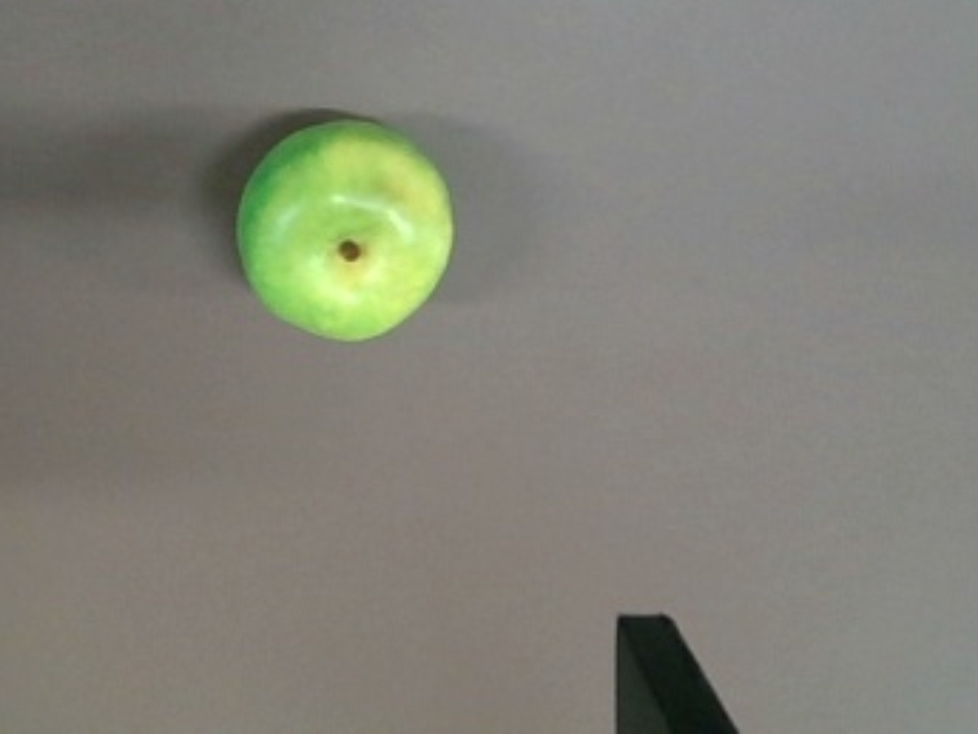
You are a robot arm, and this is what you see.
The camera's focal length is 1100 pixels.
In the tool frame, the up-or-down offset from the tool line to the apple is 4 cm up.
